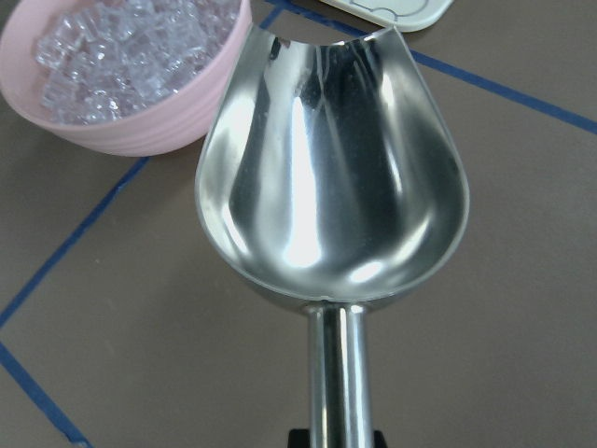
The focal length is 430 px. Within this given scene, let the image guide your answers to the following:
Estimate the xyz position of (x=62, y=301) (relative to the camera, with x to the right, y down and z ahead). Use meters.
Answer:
(-0.188, 0.063, 0.342)

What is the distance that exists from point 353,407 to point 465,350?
0.19m

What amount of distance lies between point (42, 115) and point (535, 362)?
38.6 centimetres

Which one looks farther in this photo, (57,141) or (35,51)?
(57,141)

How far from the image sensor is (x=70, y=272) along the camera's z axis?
1.152 ft

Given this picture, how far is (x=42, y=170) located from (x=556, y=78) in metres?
0.45

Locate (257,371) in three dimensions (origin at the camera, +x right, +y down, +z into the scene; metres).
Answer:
(-0.029, 0.102, 0.295)

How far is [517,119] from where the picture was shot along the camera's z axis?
33.5 centimetres

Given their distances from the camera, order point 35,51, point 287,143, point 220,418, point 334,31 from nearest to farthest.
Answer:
1. point 287,143
2. point 220,418
3. point 35,51
4. point 334,31

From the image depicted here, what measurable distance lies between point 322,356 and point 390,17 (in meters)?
0.37

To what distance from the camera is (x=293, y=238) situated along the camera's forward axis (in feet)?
0.50

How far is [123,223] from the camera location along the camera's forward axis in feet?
1.18

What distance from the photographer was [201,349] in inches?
12.13

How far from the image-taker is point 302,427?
0.911ft

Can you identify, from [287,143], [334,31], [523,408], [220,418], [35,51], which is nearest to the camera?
[287,143]

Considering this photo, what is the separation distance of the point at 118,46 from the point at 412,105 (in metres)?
0.29

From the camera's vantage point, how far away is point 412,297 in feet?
0.97

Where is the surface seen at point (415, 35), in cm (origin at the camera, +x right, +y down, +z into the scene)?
(10.3, -16.6, 38.4)

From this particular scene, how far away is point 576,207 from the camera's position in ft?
0.99

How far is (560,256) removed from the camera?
0.29 m

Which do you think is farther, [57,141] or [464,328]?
[57,141]

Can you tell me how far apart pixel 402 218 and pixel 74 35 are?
35.1cm

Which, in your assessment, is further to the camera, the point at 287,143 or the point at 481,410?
the point at 481,410
